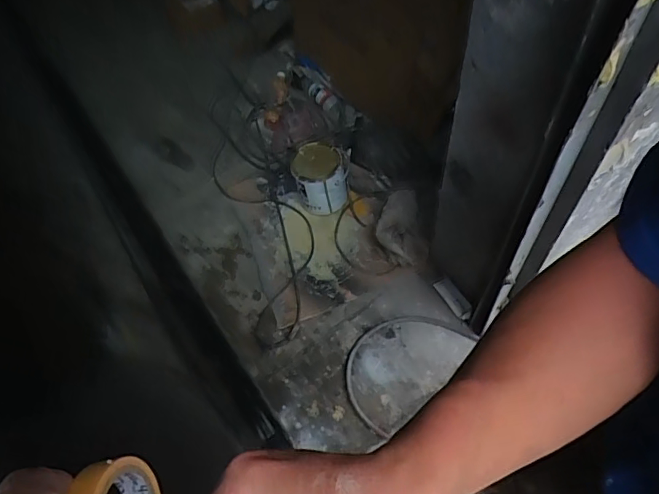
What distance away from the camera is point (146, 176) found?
59.91 inches

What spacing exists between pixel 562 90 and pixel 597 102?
0.049 metres

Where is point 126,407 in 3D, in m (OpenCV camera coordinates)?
(-0.266, 0.211, 0.646)

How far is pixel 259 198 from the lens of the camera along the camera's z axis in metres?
1.522

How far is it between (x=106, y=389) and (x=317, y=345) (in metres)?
0.706

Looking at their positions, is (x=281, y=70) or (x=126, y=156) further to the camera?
(x=281, y=70)

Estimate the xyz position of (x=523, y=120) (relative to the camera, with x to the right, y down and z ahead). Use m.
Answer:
(0.310, -0.202, 0.785)

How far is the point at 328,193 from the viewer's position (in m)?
1.417

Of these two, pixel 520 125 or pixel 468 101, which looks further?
pixel 468 101

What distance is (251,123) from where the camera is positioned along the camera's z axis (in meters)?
1.671

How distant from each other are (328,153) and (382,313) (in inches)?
18.76

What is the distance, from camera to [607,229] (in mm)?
327

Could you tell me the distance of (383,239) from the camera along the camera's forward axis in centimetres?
131.9

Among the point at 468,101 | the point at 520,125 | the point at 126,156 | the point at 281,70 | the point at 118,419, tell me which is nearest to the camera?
the point at 118,419

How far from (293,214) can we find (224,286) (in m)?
0.302

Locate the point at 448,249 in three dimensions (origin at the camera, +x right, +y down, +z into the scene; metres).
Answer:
(0.308, 0.007, 1.274)

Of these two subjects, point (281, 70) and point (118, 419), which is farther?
point (281, 70)

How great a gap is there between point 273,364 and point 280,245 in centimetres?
35.2

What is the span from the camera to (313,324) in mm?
1316

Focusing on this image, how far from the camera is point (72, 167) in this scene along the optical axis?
2.792ft

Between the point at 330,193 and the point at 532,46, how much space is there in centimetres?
76.6

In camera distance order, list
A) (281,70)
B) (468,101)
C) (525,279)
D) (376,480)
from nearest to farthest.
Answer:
(376,480) → (468,101) → (525,279) → (281,70)

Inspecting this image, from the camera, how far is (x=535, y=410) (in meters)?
0.269
